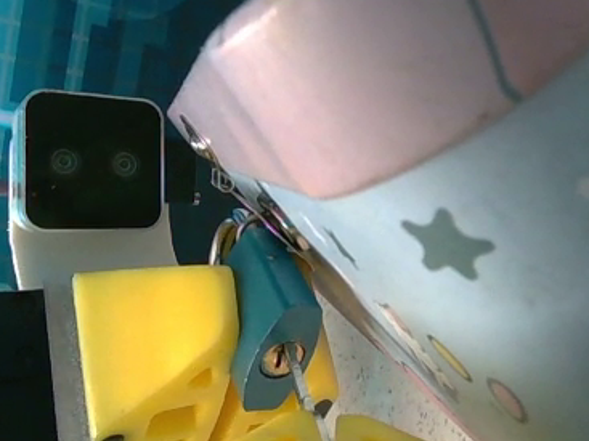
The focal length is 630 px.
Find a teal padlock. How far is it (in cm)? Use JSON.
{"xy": [280, 310], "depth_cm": 11.0}
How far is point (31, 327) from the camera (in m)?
0.167
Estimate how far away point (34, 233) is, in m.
0.181
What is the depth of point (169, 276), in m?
0.120
